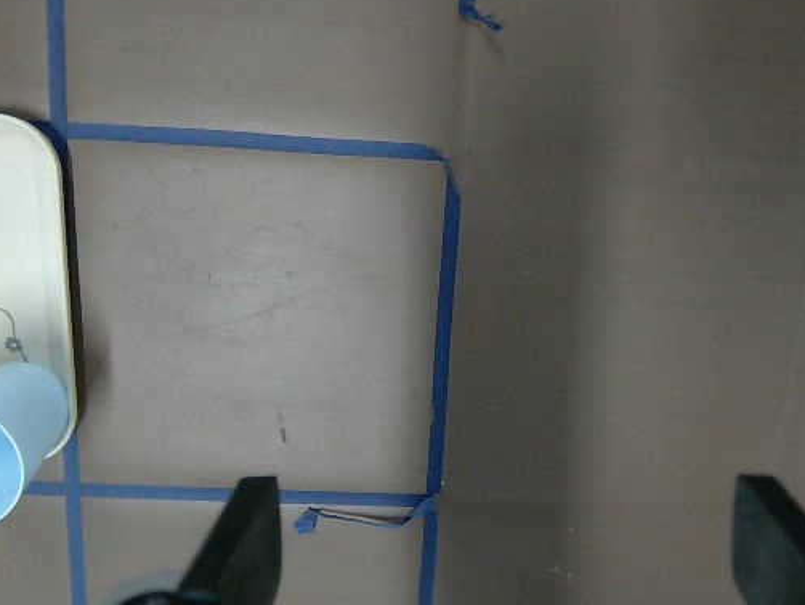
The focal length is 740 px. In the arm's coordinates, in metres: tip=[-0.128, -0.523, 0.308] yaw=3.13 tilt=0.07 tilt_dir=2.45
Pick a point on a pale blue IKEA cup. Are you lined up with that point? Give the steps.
Pale blue IKEA cup: pixel (0, 419)
Where the gripper would land: (452, 236)
Error right in the picture ~ -0.246 m
Error up in the picture ~ -0.079 m
Picture right, in the arm's axes = (cos(yaw), sin(yaw)) = (cos(3.13), sin(3.13)) = (-1.000, 0.012)
Picture up, in the arm's axes = (-sin(yaw), cos(yaw)) = (-0.012, -1.000)
Move = error right * picture right + error up * picture up = -0.246 * (-1.000, 0.012) + (-0.079) * (-0.012, -1.000) = (0.247, 0.076) m
Target = tip + move = (-0.128, -0.523) + (0.247, 0.076) = (0.119, -0.447) m
Distance to move = sqrt(0.247**2 + 0.076**2) = 0.258 m
Lined up (within 0.02 m)? 0.258 >= 0.02, so no
